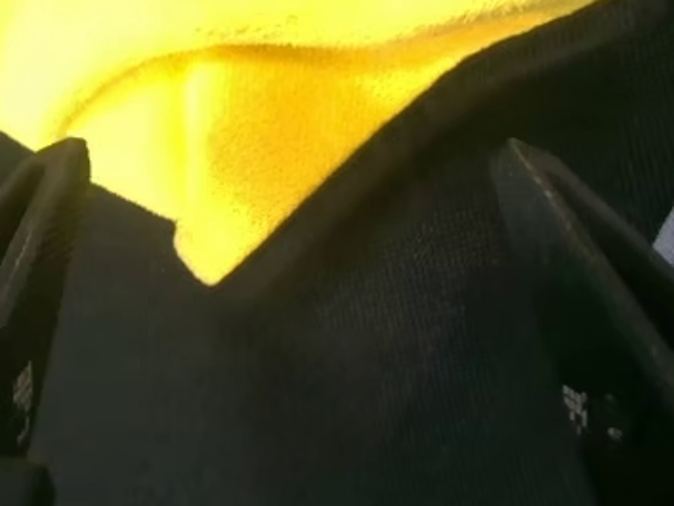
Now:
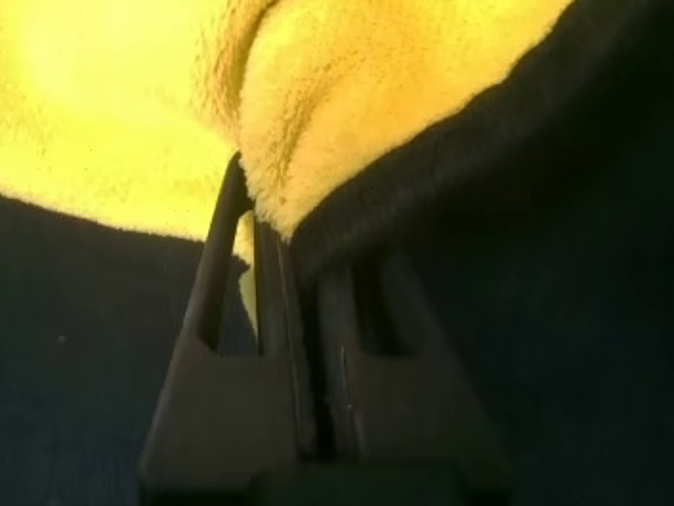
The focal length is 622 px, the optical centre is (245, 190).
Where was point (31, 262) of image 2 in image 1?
out of view
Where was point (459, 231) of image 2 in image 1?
[324, 236]
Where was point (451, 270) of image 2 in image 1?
[311, 262]
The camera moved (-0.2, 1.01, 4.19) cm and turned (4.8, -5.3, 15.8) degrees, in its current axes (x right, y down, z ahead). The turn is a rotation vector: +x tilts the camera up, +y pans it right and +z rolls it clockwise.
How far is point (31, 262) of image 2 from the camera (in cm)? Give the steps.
Same point in image 1: out of view, so can't triangulate
Depth by eye ~ 15.9 cm
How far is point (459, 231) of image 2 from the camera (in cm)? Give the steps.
Same point in image 1: (324, 236)
Lens distortion: small
Corrected for the turn = (324, 236) rotated by (-4.8, 5.3, -15.8) degrees = (401, 257)
Shift in x = 401 - 459 = -58 px
Pixels from centre = 401 - 245 = 156 px
Depth = (focal length * move right - pixels from centre * move ahead) / shift = (622 * (-0.2) - 156 * 4.19) / (-58) = (-124.4 - 653.64) / (-58) = -778.04 / (-58) = 13.4 cm
